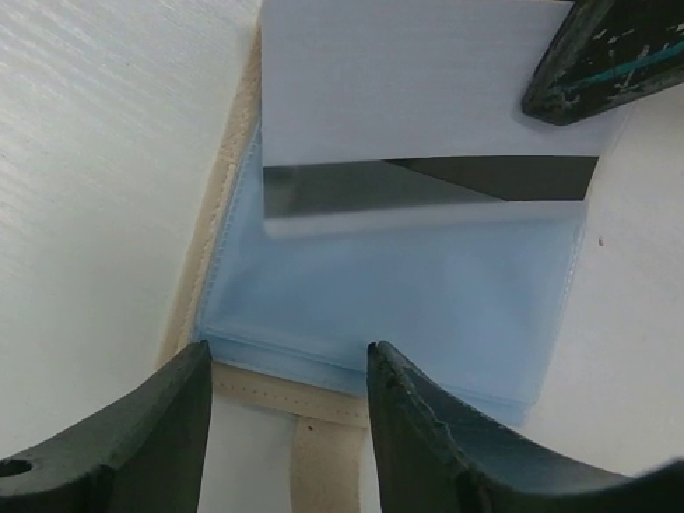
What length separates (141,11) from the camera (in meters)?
0.130

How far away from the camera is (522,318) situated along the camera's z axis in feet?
0.562

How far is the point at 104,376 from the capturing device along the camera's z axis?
5.67 inches

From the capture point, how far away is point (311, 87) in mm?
138

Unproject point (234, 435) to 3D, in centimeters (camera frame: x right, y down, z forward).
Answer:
(-2.9, 4.8, 15.9)

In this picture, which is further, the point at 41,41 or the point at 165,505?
the point at 41,41

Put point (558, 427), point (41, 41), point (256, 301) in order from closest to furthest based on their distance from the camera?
point (41, 41) → point (256, 301) → point (558, 427)

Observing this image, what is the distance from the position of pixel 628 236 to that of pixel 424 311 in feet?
0.238

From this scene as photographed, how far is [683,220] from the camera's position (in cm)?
19.3

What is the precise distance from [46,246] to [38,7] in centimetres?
5.1

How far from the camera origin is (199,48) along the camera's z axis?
0.446 feet

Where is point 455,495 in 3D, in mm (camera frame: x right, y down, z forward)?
(12, 26, 66)

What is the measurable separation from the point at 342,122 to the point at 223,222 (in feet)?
0.119

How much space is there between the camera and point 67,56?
0.417 ft

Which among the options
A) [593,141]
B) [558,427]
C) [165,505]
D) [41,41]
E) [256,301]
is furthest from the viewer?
[558,427]

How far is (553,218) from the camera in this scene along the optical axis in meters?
0.168

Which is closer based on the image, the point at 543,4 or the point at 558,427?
the point at 543,4

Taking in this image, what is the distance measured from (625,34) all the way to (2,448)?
169 mm

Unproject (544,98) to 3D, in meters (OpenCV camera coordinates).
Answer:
(0.046, -0.036, 0.143)

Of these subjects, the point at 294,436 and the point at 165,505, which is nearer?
the point at 165,505

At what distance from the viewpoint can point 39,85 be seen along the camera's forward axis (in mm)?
126

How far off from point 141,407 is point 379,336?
7.5cm

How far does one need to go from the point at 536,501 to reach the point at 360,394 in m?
0.118
